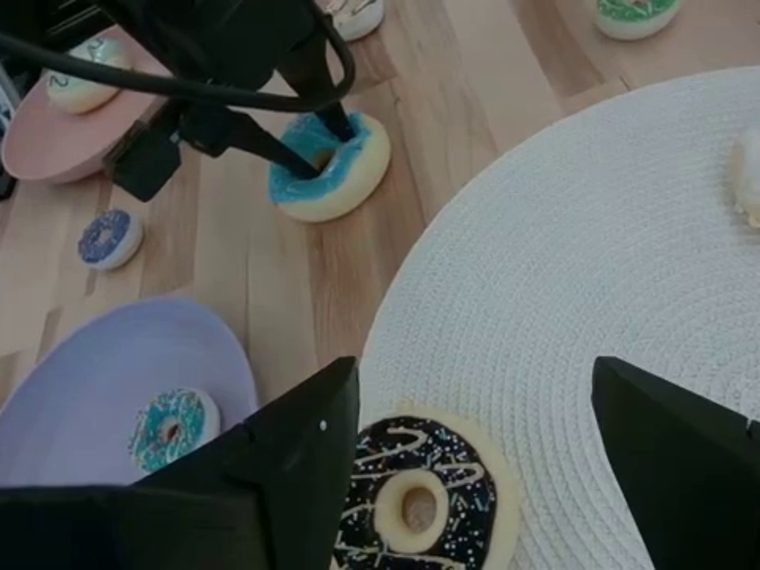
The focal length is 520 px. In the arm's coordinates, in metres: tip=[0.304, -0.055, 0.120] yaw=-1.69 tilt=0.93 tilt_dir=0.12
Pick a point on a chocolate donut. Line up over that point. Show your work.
Chocolate donut: at (412, 504)
Where the gripper would land: (547, 487)
Offset right in the image ≈ -0.053 m
Offset up in the image ≈ -0.007 m
Image right, in the arm's axes = (cos(yaw), sin(yaw)) = (cos(-1.69), sin(-1.69)) = (-0.119, -0.993)
Image up, in the arm's axes = (-sin(yaw), cos(yaw)) = (0.993, -0.119)
Move = offset right · image right + offset up · image up = -0.053 · (-0.119, -0.993) + (-0.007) · (0.993, -0.119) = (-0.001, 0.053) m
Goal = tip + move = (0.304, -0.055) + (-0.001, 0.053) = (0.303, -0.002) m
Distance to move = √((-0.001)² + 0.053²) = 0.053 m
Lined up to begin with (within 0.02 m)? 0.053 ≥ 0.02, so no
